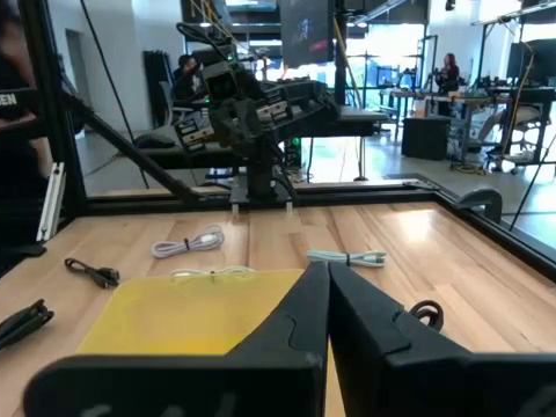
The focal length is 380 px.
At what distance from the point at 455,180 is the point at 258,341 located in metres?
4.671

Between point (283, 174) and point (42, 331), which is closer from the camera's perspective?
point (42, 331)

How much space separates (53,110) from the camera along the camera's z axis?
67.1 cm

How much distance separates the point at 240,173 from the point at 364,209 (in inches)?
12.38

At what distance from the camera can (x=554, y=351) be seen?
0.342 meters

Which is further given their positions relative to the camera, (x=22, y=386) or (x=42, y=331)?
(x=42, y=331)

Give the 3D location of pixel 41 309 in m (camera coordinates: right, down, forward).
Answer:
(-0.251, 0.108, 0.403)

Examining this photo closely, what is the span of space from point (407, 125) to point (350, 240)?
5.324 m

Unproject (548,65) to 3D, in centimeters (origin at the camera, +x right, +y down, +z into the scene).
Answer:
(330.6, -174.7, 439.0)

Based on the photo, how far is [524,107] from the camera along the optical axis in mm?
4654

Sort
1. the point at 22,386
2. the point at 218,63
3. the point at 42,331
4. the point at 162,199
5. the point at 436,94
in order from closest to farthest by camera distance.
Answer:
the point at 22,386, the point at 42,331, the point at 218,63, the point at 162,199, the point at 436,94

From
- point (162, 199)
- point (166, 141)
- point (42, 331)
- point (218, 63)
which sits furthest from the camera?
point (166, 141)

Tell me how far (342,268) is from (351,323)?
0.076ft

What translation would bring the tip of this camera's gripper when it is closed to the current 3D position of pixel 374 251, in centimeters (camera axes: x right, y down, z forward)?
(12.4, 4.3, 42.3)

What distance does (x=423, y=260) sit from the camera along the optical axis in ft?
1.738

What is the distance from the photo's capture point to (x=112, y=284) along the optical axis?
1.575ft

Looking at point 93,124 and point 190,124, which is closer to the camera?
point 190,124

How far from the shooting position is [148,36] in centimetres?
568.3

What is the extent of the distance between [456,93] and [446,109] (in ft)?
1.306

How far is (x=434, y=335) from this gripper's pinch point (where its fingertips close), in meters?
0.047

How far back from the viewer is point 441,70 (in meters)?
5.302

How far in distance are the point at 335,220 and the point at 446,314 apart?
31.1 centimetres

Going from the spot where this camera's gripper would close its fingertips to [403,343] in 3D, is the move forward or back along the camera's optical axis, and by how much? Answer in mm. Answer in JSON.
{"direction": "back", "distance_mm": 49}

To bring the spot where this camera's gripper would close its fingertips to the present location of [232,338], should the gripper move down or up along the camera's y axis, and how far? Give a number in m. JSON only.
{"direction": "down", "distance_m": 0.105}

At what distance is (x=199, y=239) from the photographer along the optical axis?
590 mm

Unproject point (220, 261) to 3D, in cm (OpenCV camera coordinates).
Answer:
(-8.2, 7.6, 54.3)

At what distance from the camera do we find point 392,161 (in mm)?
5183
